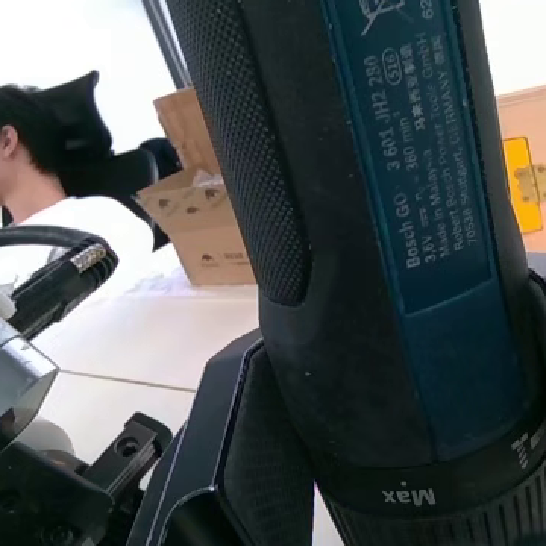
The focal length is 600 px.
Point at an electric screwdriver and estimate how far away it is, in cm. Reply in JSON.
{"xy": [331, 44], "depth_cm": 5.9}
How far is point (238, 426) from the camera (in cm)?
7.1
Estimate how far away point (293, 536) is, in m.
0.078
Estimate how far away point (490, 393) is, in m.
0.074
